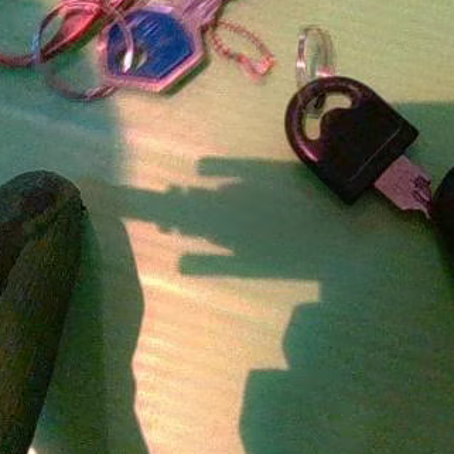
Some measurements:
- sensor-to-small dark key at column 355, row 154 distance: 10.3 centimetres.
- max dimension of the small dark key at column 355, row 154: 3.2 centimetres.
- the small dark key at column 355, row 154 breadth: 1.9 centimetres.
